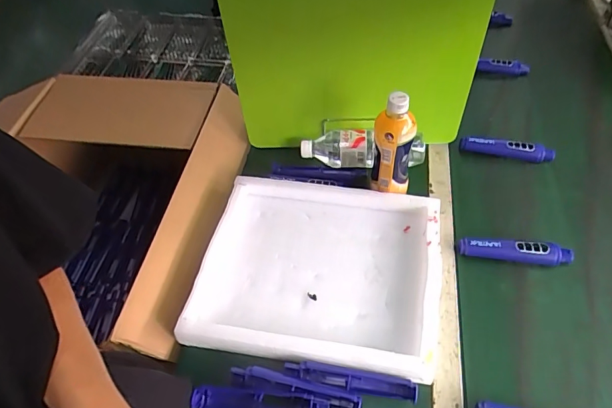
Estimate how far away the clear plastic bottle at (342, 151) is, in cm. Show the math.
Edges: (300, 148), (374, 148)
Physical size ≈ 14.0 cm
Size in the image = 374 - 300 = 74 px
Focal length ≈ 440 px
Depth = focal length * physical size / size in the image = 440 * 14.0 / 74 = 83.2 cm
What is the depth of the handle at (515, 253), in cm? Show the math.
Edges: (456, 247), (574, 256)
Physical size ≈ 18.6 cm
Size in the image = sqrt((574 - 456)^2 + (256 - 247)^2) = 118 px
Depth = focal length * physical size / size in the image = 440 * 18.6 / 118 = 69.4 cm
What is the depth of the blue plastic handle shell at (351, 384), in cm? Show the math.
Edges: (285, 367), (417, 392)
Physical size ≈ 17.5 cm
Size in the image = sqrt((417 - 285)^2 + (392 - 367)^2) = 134 px
Depth = focal length * physical size / size in the image = 440 * 17.5 / 134 = 57.5 cm
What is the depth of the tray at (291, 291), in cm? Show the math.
Edges: (202, 257), (440, 297)
Physical size ≈ 37.0 cm
Size in the image = sqrt((440 - 202)^2 + (297 - 257)^2) = 241 px
Depth = focal length * physical size / size in the image = 440 * 37.0 / 241 = 67.6 cm
